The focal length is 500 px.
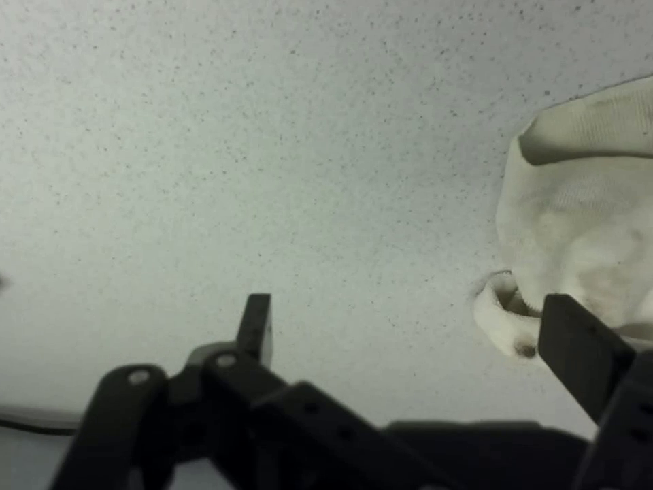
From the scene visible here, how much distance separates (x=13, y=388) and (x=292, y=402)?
69.2cm

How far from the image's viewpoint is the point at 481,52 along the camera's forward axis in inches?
10.35

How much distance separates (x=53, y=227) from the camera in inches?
16.01

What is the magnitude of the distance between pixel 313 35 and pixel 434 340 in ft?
0.915

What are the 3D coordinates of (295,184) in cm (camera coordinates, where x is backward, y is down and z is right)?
(-34.4, -4.2, -2.2)

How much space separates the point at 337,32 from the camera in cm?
26.5

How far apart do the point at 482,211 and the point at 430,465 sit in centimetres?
27.9

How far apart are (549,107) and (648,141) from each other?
58mm

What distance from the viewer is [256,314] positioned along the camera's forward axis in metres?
0.140

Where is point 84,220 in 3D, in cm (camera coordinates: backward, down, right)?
(-39.6, -2.0, -19.5)

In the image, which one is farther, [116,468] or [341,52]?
[341,52]

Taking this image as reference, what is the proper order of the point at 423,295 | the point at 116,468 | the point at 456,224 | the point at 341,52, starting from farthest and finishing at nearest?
1. the point at 423,295
2. the point at 456,224
3. the point at 341,52
4. the point at 116,468

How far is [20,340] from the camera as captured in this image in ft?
1.747

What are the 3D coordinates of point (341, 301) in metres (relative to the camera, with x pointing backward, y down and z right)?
(-0.423, 0.048, 0.013)

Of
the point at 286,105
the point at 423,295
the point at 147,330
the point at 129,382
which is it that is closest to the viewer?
the point at 129,382

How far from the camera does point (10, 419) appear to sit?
0.690 meters

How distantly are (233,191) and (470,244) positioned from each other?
0.172 meters

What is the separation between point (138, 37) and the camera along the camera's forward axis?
0.923 ft

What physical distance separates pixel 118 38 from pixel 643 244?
34.8cm

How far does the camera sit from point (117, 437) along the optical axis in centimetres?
8.9

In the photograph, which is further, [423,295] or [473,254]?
[423,295]

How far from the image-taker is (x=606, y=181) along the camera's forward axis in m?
0.299

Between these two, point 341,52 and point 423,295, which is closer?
point 341,52
